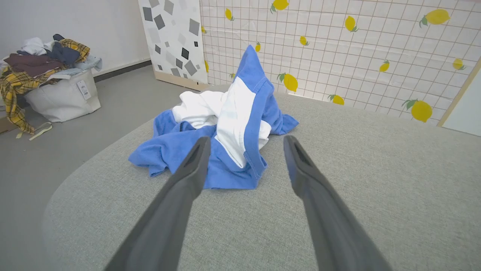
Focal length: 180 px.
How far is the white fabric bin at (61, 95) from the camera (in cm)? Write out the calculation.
Real span ≈ 22.0 cm
Edge pixels: (57, 82), (70, 119)
Span in pixels = √((70 − 57)² + (119 − 82)²) = 39 px
Distance = focal length × real span ÷ span in pixels = 180 × 22.0 ÷ 39 = 101.5 cm
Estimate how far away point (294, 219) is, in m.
0.21
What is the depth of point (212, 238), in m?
0.20
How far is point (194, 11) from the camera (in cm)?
105.5
